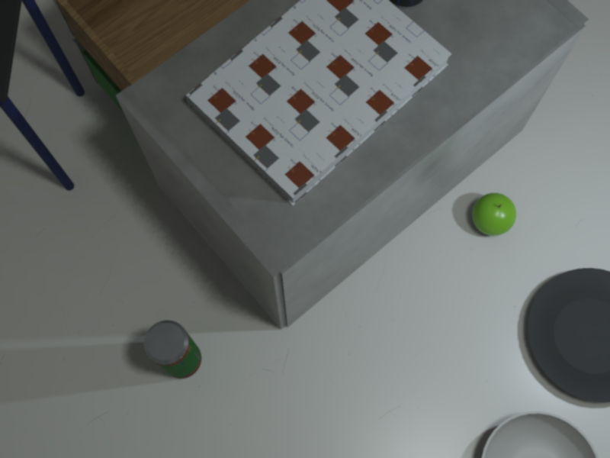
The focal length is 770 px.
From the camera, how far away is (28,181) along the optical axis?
1.122m

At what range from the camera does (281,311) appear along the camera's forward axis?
3.136ft

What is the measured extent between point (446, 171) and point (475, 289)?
190 millimetres

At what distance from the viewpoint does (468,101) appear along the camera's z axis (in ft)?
2.812

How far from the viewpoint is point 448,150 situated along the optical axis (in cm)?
89.4

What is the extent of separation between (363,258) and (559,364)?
29.7cm

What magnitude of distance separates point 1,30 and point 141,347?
0.442 metres

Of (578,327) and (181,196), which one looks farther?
(578,327)

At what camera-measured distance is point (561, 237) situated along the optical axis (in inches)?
43.10

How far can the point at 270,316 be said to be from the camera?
1053mm

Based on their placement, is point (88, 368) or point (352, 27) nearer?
point (352, 27)

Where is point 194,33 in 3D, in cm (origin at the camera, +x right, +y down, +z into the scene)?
(-14.9, -26.1, 103.0)

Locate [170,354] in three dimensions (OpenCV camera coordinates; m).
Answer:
(-0.159, 0.148, 0.907)

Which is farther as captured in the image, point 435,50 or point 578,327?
point 578,327

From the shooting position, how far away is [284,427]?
3.314 feet

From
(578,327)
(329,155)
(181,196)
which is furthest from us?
(578,327)

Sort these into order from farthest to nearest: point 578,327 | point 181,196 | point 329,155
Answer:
point 578,327 → point 181,196 → point 329,155

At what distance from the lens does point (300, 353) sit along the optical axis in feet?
3.417

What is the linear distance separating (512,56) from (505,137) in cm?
23.6

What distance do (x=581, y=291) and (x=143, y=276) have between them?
0.609 metres

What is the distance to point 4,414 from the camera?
1.015 m

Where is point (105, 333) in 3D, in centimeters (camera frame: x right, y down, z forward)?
(-27.3, 14.2, 105.0)

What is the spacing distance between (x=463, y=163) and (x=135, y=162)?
474mm
